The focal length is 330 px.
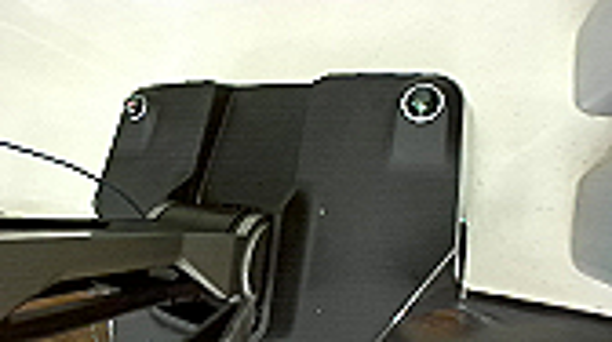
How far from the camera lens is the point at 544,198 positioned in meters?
0.619

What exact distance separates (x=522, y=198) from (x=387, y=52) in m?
0.427

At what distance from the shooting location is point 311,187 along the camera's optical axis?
1.569 ft

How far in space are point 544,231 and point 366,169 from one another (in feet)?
1.334

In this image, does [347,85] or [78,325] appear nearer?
[78,325]

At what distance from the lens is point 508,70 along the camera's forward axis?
2.220 ft

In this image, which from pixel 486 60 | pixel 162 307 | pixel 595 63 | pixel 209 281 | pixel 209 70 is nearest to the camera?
pixel 209 281

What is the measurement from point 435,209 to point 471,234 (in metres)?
0.287

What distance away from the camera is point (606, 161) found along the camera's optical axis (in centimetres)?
56.7

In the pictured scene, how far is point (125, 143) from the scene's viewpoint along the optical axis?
64.8 centimetres

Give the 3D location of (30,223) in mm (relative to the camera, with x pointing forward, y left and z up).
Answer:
(289, 242, -47)

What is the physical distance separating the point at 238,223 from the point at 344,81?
10.44 inches

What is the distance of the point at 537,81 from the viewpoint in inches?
25.76

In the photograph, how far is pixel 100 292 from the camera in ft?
1.041

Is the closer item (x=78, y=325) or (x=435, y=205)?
(x=78, y=325)

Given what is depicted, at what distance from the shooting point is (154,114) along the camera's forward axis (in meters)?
0.641

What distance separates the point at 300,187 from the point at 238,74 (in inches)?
21.78

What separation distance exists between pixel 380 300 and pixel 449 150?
0.213 metres

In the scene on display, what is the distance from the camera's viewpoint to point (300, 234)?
460 millimetres

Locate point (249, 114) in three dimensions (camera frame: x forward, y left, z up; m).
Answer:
(0.609, 0.104, 0.104)

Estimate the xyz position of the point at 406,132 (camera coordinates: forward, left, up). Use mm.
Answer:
(455, -139, 53)

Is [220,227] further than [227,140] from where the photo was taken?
No

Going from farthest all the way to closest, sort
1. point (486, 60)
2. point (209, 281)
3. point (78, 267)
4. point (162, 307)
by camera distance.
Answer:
point (486, 60) → point (162, 307) → point (209, 281) → point (78, 267)
